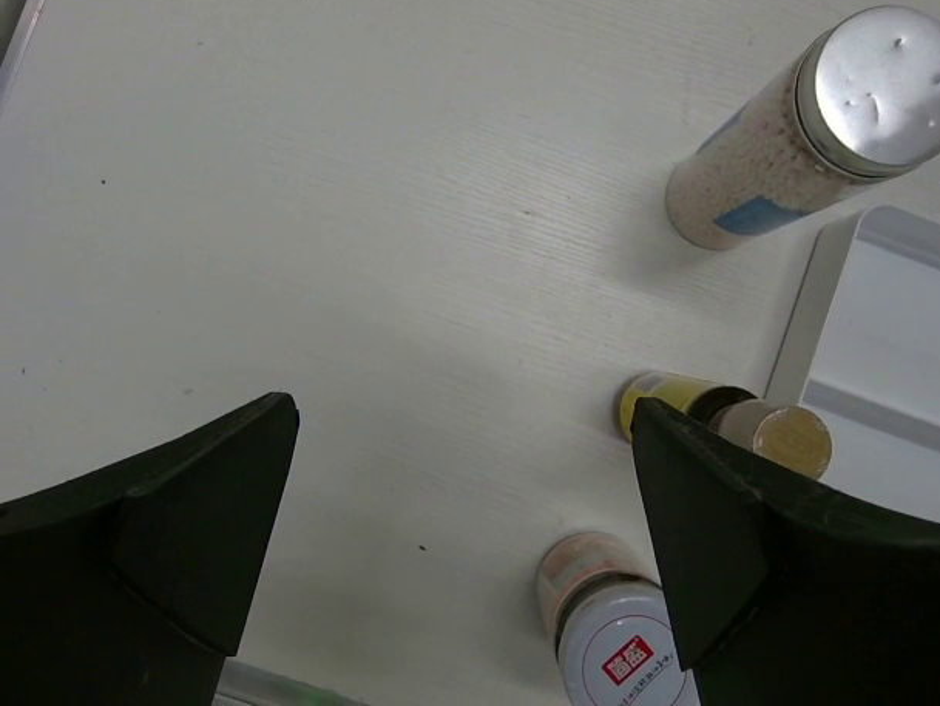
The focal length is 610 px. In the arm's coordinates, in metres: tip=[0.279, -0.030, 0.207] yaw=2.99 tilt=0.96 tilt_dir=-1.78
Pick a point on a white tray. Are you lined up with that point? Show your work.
White tray: pixel (883, 351)
Where the gripper would land if lowered vertically: (448, 395)
Error right in the image ≈ 0.252 m
Error up in the image ≈ 0.026 m
Image right, in the arm's axes = (cos(yaw), sin(yaw)) = (cos(2.99), sin(2.99)) = (-0.989, 0.151)
Image up, in the arm's axes = (-sin(yaw), cos(yaw)) = (-0.151, -0.989)
Move = error right * image right + error up * image up = 0.252 * (-0.989, 0.151) + 0.026 * (-0.151, -0.989) = (-0.253, 0.012) m
Target = tip + move = (0.279, -0.030) + (-0.253, 0.012) = (0.026, -0.018) m
Length of the move = sqrt((-0.253)^2 + 0.012^2) = 0.253 m
Lined up (within 0.02 m)? 0.253 >= 0.02, so no
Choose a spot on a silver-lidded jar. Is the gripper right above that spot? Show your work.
Silver-lidded jar: pixel (872, 102)
Where the gripper would land if lowered vertically: (448, 395)
Error right in the image ≈ 0.141 m
Error up in the image ≈ 0.102 m
Image right, in the arm's axes = (cos(yaw), sin(yaw)) = (cos(2.99), sin(2.99)) = (-0.989, 0.151)
Image up, in the arm's axes = (-sin(yaw), cos(yaw)) = (-0.151, -0.989)
Move = error right * image right + error up * image up = 0.141 * (-0.989, 0.151) + 0.102 * (-0.151, -0.989) = (-0.155, -0.080) m
Target = tip + move = (0.279, -0.030) + (-0.155, -0.080) = (0.124, -0.110) m
Length of the move = sqrt((-0.155)^2 + (-0.080)^2) = 0.174 m
Lined up (within 0.02 m)? 0.174 >= 0.02, so no
